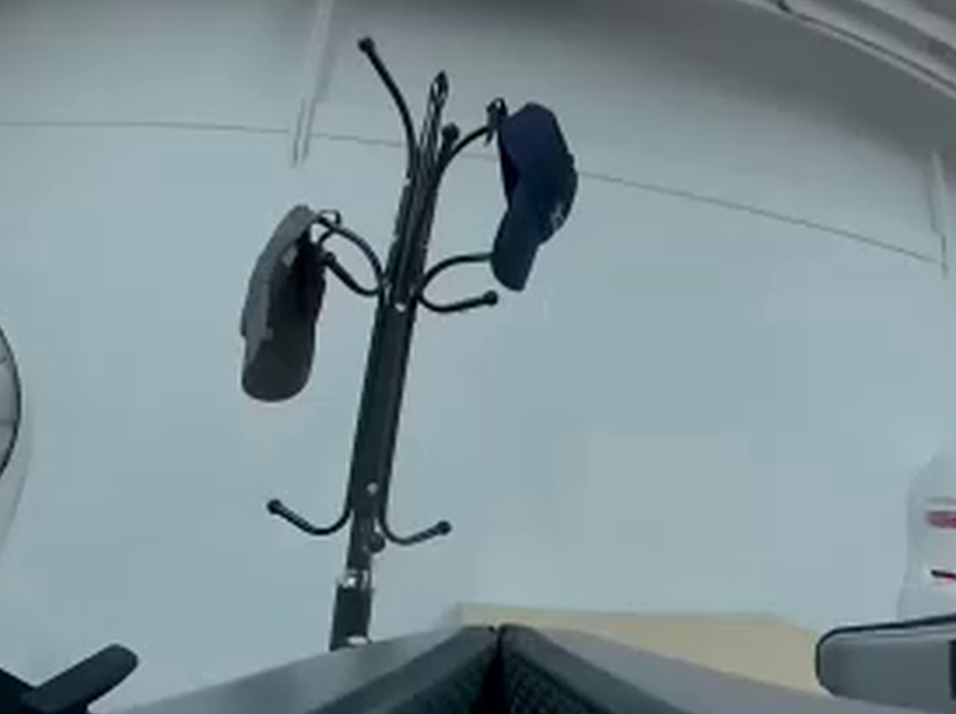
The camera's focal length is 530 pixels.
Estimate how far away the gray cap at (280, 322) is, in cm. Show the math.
True size ≈ 31.3 cm
Opposite edges: (263, 402), (305, 206)
Apparent size = √((305 − 263)² + (402 − 206)²) = 200 px
Distance from the camera = focal length × true size / apparent size = 530 × 31.3 / 200 = 82.9 cm
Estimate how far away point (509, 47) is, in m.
1.873
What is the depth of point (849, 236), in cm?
194.8
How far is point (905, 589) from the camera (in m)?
1.715
